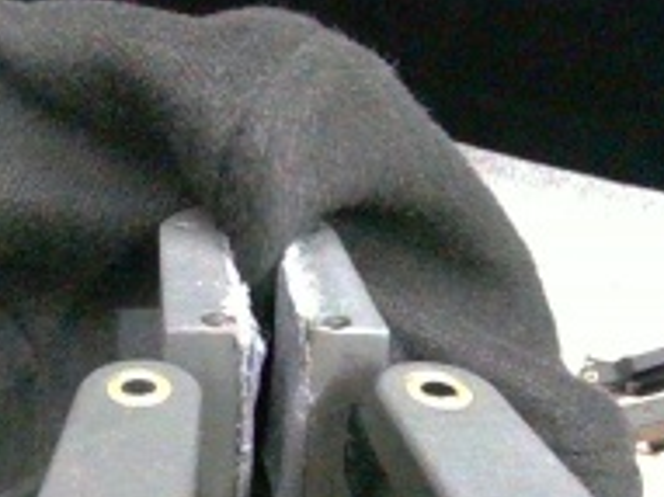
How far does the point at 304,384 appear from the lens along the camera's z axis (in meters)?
0.083

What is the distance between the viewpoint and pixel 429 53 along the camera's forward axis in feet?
4.373

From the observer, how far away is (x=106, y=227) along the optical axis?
0.111 m

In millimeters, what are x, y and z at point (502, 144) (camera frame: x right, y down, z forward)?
(296, -189, 1442)

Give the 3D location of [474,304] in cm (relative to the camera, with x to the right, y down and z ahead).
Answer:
(1.9, 0.8, 11.2)

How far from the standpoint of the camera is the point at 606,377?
0.364 m

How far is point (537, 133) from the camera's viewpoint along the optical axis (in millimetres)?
1410

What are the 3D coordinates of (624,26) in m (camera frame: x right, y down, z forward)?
(0.432, -0.340, 1.243)

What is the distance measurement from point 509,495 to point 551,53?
4.309 ft

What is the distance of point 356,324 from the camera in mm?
82

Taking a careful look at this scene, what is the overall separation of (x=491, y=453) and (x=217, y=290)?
0.034 meters

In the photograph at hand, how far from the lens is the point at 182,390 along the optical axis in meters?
0.071

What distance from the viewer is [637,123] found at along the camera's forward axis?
1.357 m

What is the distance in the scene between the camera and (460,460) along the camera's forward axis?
0.067 metres
